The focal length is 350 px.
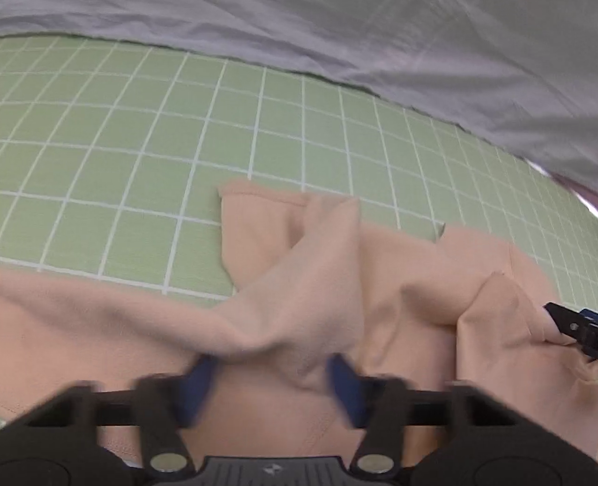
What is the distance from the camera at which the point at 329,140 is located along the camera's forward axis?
11.13 inches

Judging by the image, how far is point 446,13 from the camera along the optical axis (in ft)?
0.953

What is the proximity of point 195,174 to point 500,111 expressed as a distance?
15.37 inches

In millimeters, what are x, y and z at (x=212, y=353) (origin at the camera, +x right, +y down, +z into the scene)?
(-38, 48, 144)

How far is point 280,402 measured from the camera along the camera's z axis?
153mm

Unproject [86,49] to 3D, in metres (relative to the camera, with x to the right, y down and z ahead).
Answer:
(-0.205, -0.202, 0.263)

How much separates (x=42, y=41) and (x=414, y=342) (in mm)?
448

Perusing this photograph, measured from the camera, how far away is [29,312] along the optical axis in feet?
0.450

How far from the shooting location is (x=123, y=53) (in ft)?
0.892

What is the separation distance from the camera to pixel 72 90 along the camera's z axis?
0.757 ft

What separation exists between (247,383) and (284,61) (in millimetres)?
304

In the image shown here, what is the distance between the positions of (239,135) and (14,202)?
0.169 metres

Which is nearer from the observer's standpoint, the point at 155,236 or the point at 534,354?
the point at 155,236

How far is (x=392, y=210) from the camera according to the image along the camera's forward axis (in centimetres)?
26.5

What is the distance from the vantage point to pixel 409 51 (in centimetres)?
33.4

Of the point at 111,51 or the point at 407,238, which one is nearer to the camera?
the point at 407,238

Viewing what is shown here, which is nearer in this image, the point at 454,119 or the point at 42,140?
the point at 42,140

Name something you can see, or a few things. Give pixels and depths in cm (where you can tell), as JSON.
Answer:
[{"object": "peach garment", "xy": [300, 293]}, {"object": "green grid mat", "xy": [94, 135], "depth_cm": 21.4}]
